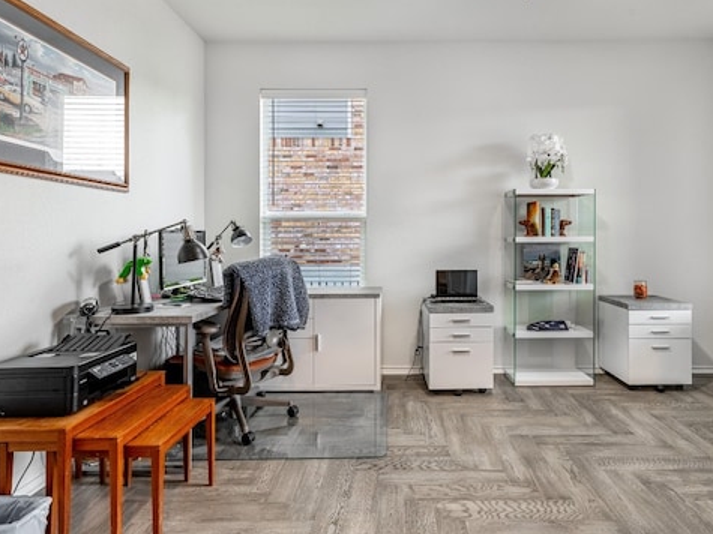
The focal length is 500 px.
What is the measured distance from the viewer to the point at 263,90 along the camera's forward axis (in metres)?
4.15

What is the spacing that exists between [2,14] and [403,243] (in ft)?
9.19

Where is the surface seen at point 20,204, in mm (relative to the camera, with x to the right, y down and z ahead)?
(-1418, -267, 2240)

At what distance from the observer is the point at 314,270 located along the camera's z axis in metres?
4.18

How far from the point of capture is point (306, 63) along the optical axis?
410 cm

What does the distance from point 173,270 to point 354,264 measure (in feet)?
4.97

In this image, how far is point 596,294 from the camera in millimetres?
4005

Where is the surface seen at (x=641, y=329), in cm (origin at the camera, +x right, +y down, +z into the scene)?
(212, 46, 351)

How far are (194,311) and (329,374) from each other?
1432 mm

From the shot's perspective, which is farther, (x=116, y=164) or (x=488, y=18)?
(x=488, y=18)

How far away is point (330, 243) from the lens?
13.6ft

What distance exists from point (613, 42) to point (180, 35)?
3.41 m

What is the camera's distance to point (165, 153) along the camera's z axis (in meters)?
3.56

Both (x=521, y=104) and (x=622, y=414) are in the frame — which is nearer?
(x=622, y=414)

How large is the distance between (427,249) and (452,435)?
167 cm

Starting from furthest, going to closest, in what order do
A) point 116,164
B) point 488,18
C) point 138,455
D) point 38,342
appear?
1. point 488,18
2. point 116,164
3. point 38,342
4. point 138,455

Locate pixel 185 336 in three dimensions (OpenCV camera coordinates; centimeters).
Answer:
(-83, 34, 254)

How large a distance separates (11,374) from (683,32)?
4.78m

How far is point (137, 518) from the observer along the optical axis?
7.01 ft

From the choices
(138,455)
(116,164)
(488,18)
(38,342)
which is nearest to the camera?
(138,455)

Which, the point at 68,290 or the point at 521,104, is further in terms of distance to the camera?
the point at 521,104

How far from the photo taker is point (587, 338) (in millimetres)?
3797

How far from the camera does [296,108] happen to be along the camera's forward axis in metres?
4.15
